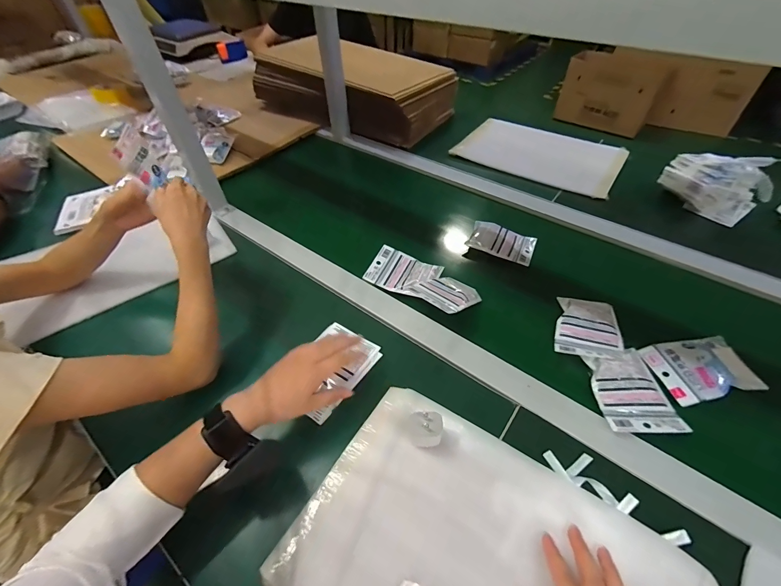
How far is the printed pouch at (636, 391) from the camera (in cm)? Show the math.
Edges: (581, 357), (691, 431)
Real span ≈ 19.1 cm
Apparent span = √((691 - 581)² + (431 - 357)²) = 133 px
Focal length ≈ 340 px
Depth = focal length · real span / apparent span = 340 · 19.1 / 133 = 48.8 cm
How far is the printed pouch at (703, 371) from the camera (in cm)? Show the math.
Edges: (638, 351), (768, 388)
Real span ≈ 20.3 cm
Apparent span = √((768 - 638)² + (388 - 351)²) = 135 px
Depth = focal length · real span / apparent span = 340 · 20.3 / 135 = 51.1 cm
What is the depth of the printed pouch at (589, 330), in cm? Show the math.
Edges: (554, 340), (623, 340)
Real span ≈ 11.3 cm
Apparent span = 623 - 554 = 69 px
Depth = focal length · real span / apparent span = 340 · 11.3 / 69 = 55.7 cm
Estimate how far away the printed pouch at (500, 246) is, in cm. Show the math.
Edges: (471, 232), (533, 253)
Real span ≈ 13.6 cm
Apparent span = √((533 - 471)² + (253 - 232)²) = 65 px
Depth = focal length · real span / apparent span = 340 · 13.6 / 65 = 71.1 cm
